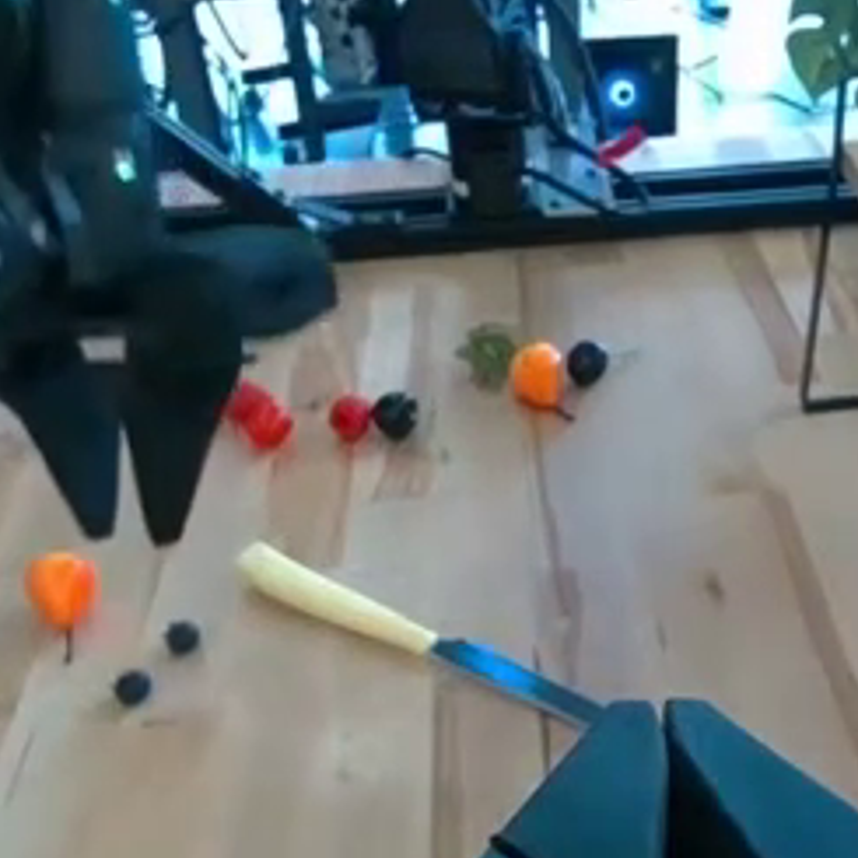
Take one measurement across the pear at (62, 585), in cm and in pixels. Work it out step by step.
True size ≈ 3.9 cm
Edges: (56, 551), (73, 637)
Size in the image = √((73 - 56)² + (637 - 551)²) = 88 px
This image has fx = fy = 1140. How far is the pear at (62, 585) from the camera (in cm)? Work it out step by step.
Depth = focal length · true size / size in the image = 1140 · 3.9 / 88 = 50.5 cm
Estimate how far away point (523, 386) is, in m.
0.631
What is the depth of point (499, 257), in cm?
78.2
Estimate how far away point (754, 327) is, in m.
0.692
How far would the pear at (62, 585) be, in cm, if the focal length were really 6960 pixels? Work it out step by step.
Depth = focal length · true size / size in the image = 6960 · 3.9 / 88 = 308.5 cm
